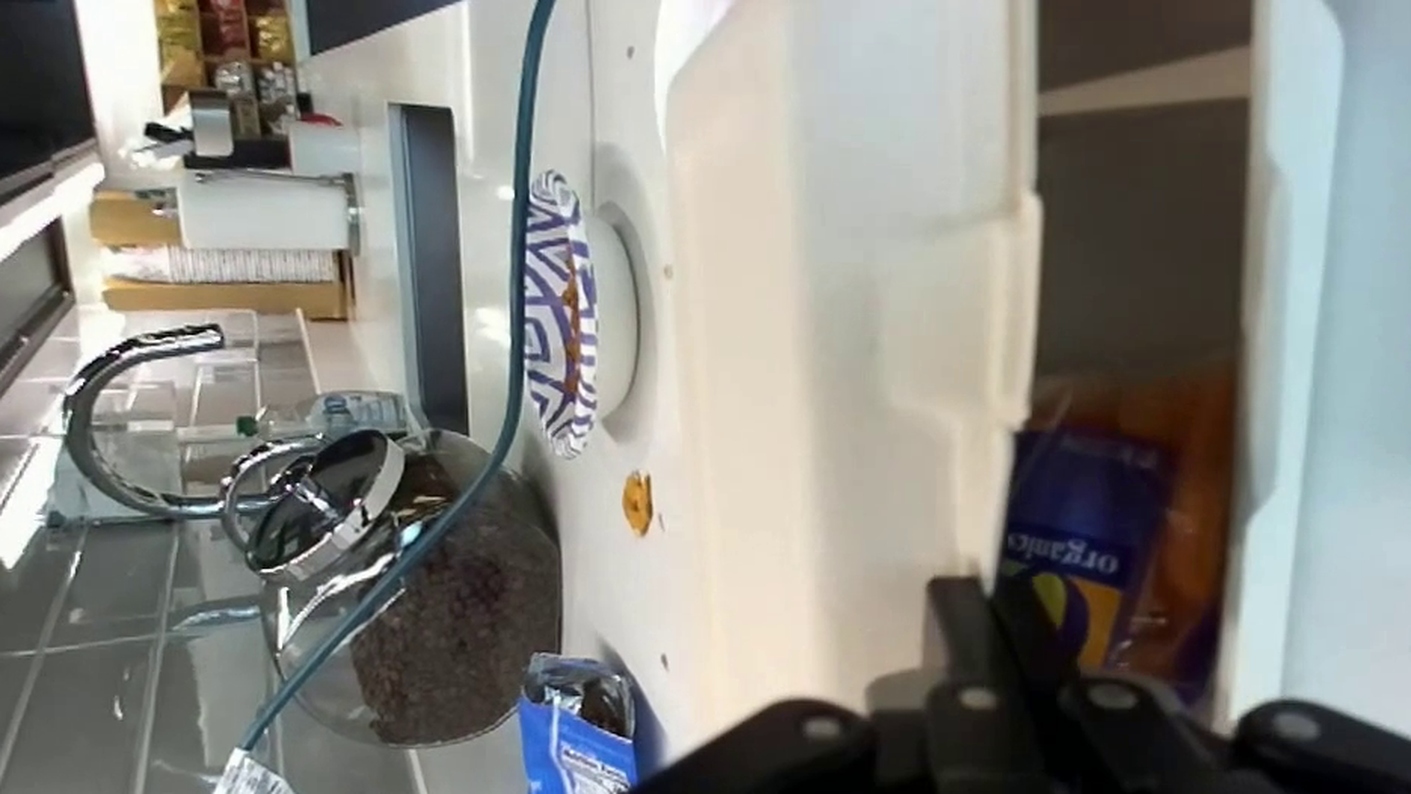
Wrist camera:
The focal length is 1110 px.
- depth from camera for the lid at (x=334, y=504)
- It's roughly 762 millimetres from the lens.
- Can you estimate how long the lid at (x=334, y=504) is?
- Somewhere around 135 millimetres.
